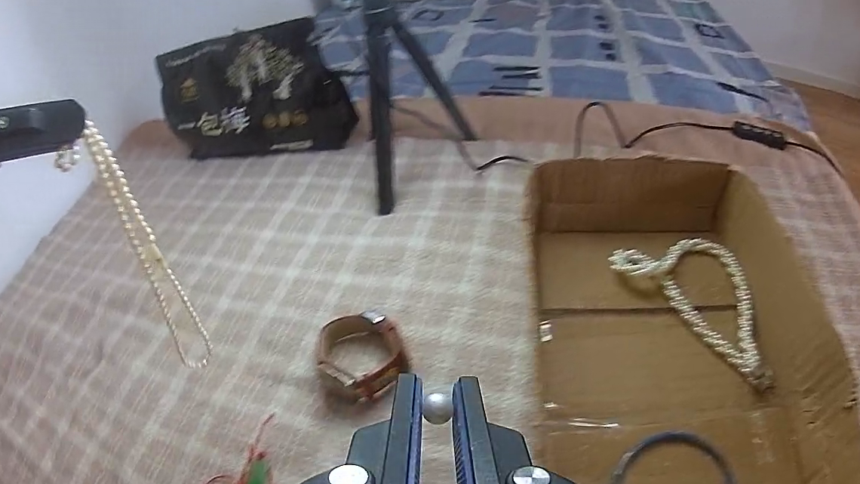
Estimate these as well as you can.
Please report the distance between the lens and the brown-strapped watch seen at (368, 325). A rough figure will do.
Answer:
31 cm.
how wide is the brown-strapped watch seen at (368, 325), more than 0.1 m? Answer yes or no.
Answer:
No.
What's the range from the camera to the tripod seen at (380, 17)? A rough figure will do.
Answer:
35 cm.
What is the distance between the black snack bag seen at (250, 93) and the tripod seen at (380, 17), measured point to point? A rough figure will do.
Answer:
20 cm.
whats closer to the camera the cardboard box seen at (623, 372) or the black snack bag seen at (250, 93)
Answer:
The cardboard box.
